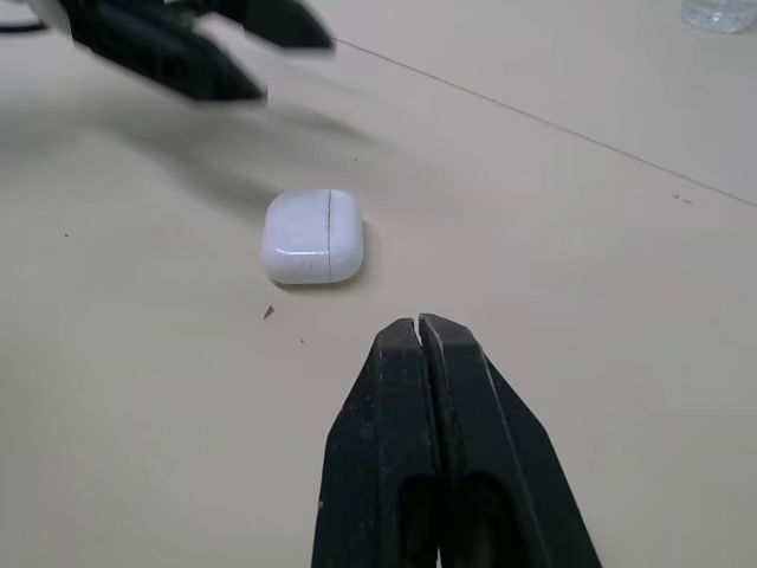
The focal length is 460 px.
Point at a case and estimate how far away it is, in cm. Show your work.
Location: (314, 237)
Endpoints: (261, 237), (363, 237)
Apparent size = 363 - 261 = 102 px
Physical size ≈ 4.3 cm
Depth = focal length · physical size / apparent size = 460 · 4.3 / 102 = 19.4 cm
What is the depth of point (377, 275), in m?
0.203
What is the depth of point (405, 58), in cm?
32.1
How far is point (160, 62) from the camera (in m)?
0.171
